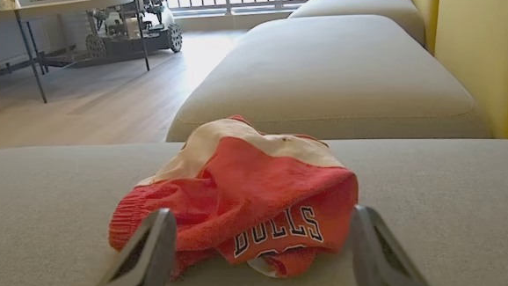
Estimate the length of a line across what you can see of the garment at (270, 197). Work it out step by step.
Physical span ~ 16.2 cm
Edge pixels: (126, 197), (357, 197)
Span in the image = 357 - 126 = 231 px
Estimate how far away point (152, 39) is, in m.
3.200
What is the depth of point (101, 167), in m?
0.502
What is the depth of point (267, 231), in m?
0.282
